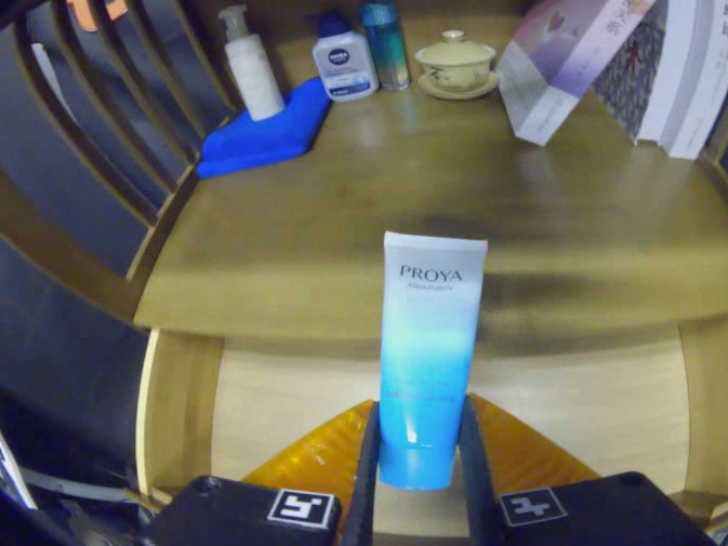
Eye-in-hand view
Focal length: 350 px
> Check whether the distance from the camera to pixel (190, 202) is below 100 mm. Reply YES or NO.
NO
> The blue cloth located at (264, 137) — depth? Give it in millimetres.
317 mm
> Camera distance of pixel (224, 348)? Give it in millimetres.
356 mm
